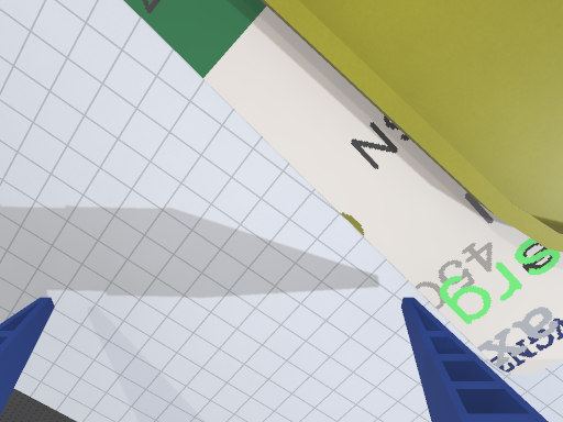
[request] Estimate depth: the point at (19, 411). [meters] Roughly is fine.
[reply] I'd estimate 1.40 m.
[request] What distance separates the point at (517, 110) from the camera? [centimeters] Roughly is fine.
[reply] 11 cm.
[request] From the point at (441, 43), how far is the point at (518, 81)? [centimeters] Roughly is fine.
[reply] About 2 cm apart.
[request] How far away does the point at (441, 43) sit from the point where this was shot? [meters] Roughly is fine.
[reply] I'd say 0.10 m.
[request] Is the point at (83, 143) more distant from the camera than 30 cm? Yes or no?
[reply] no
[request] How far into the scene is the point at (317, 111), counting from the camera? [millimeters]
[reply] 110 mm from the camera.
